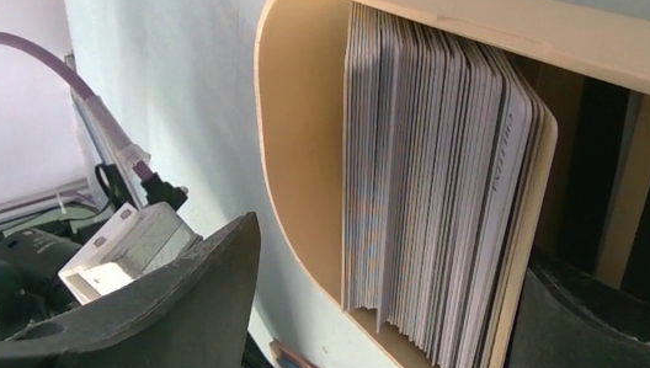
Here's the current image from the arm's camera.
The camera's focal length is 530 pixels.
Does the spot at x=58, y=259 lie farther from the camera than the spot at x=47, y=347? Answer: yes
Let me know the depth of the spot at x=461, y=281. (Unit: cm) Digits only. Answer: 12.2
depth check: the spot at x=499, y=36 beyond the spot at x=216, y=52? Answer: no
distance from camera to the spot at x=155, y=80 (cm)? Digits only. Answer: 44.2
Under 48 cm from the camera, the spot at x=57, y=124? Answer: no
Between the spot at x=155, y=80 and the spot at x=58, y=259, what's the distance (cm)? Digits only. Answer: 16.5
